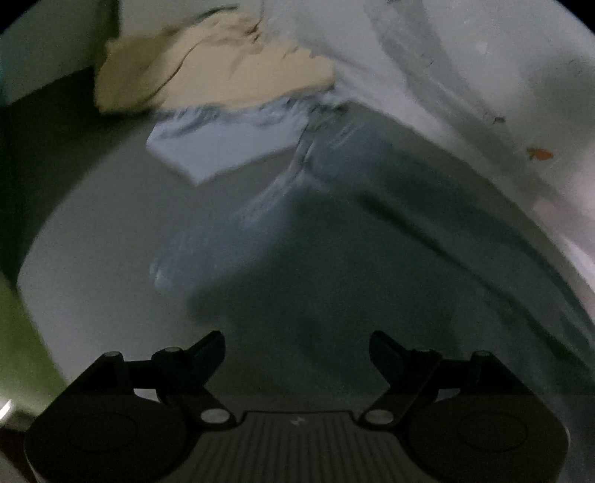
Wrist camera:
Input: How far does the camera sit from pixel [415, 336] (inches)? Format: JSON
Output: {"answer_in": 8.8}
Input: So how far away from us is the jeans at [372, 260] in this picture (inches)? Format: JSON
Output: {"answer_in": 10.4}
Input: Distance from pixel [102, 349] to the jeans at [372, 260] (inches)? Format: JSON
Output: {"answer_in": 9.9}
Input: Say how far pixel [428, 90] is from pixel [415, 336]. In inches, please. Format: JSON
Output: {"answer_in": 22.5}
Input: How far is pixel [169, 68] from me, looking through this camera (inches)? Format: JSON
Output: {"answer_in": 12.7}
Input: I'd like the distance from the camera to pixel [281, 71]. In inches, please. Format: JSON
Output: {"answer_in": 13.9}
Input: what is distance of pixel [465, 190] to the camera
In inches, please. Format: JSON
Output: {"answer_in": 17.2}
Input: What's the as-the-crow-flies distance from pixel [177, 234] to pixel [281, 71] (inches)? Format: JSON
Output: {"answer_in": 12.1}
